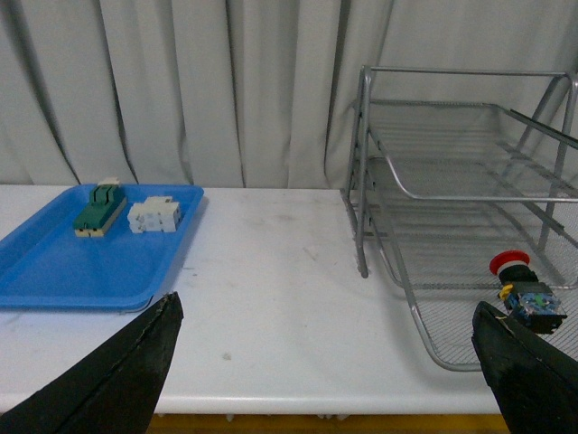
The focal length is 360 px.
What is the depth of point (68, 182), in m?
0.719
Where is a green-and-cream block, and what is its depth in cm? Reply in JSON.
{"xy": [100, 208], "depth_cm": 60.7}
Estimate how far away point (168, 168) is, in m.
0.698
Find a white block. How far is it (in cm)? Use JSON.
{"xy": [154, 216], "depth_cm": 57.8}
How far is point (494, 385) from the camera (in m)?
0.088
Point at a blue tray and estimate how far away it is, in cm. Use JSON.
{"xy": [54, 272], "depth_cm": 50.9}
